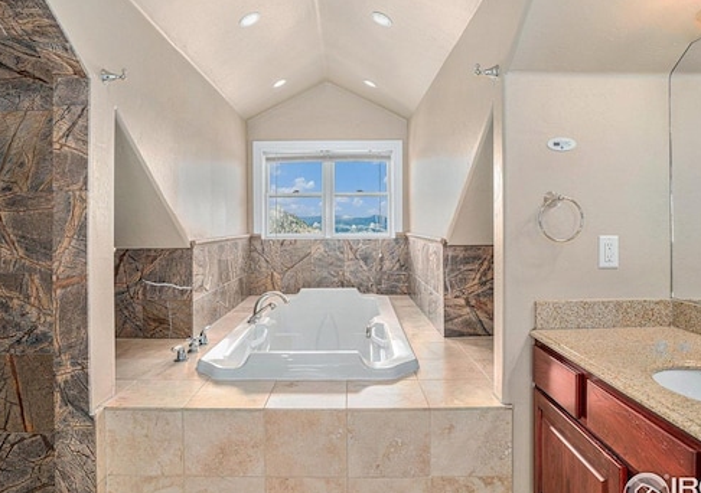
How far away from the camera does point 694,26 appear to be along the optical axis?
157cm

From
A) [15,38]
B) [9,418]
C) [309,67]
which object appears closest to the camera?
[15,38]

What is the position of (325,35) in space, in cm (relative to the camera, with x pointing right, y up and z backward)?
(-19, 159, -325)

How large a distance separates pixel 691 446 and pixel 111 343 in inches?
79.2

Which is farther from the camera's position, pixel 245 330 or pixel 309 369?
pixel 245 330

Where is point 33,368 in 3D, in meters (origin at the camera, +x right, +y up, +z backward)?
(-1.35, -0.52, -1.83)

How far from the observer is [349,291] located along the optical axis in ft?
13.6

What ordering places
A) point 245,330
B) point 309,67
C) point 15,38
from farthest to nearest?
point 309,67 > point 245,330 > point 15,38

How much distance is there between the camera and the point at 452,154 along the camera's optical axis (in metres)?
2.70

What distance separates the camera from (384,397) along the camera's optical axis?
193 centimetres

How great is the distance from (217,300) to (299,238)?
4.30 ft

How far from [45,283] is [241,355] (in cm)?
114

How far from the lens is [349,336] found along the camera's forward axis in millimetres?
3536

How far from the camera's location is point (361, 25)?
279cm

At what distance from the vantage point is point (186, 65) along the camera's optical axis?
268cm

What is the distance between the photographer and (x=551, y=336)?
168cm

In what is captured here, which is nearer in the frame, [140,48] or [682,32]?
[682,32]

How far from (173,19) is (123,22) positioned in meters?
0.40

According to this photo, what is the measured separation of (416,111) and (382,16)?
56.2 inches

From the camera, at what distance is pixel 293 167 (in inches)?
179

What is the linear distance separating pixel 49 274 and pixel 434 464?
1.77 metres

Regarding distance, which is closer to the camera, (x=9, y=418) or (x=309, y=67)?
(x=9, y=418)

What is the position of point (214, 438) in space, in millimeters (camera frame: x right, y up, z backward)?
(-557, -784, -1780)
